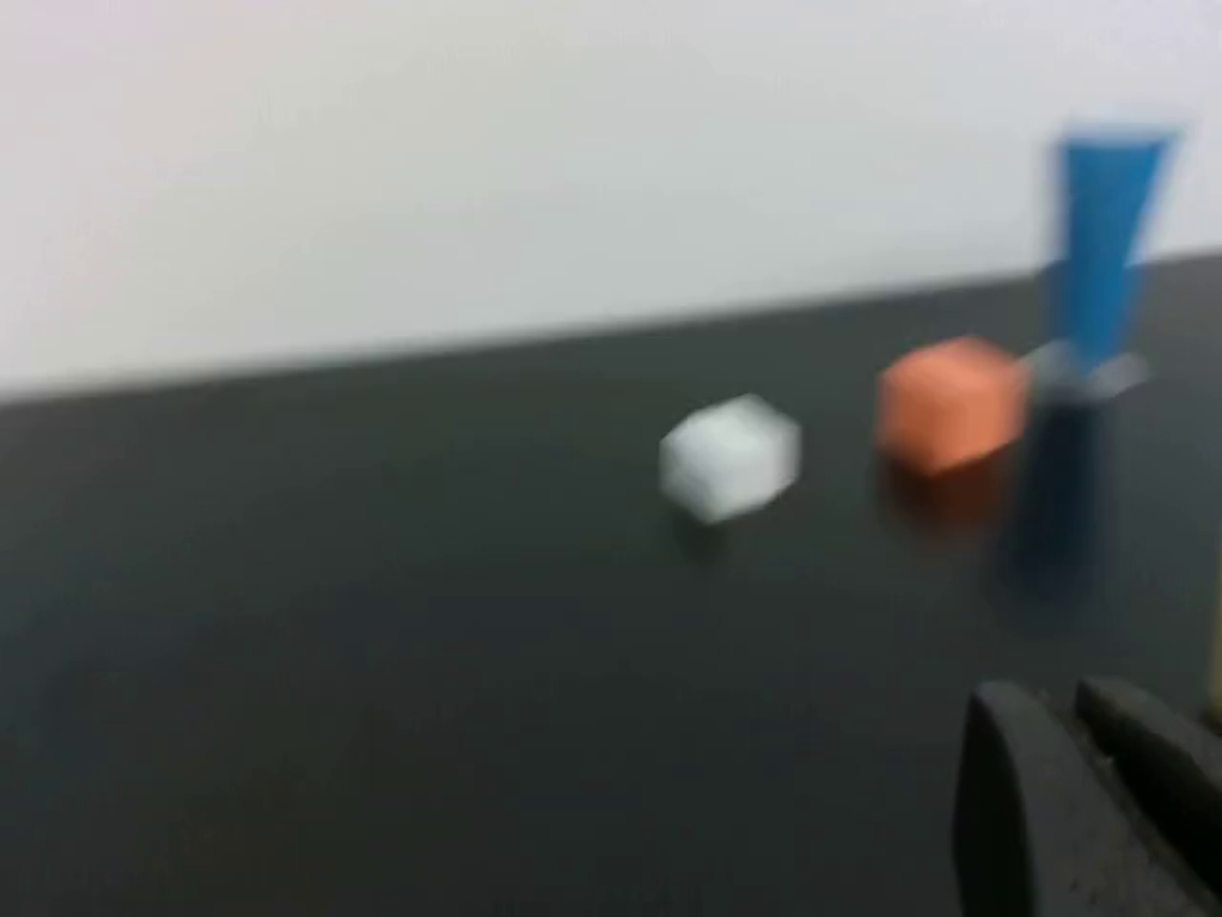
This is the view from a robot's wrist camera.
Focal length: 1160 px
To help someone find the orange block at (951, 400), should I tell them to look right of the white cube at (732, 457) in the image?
yes
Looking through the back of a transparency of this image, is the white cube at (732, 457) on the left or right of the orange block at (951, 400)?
right
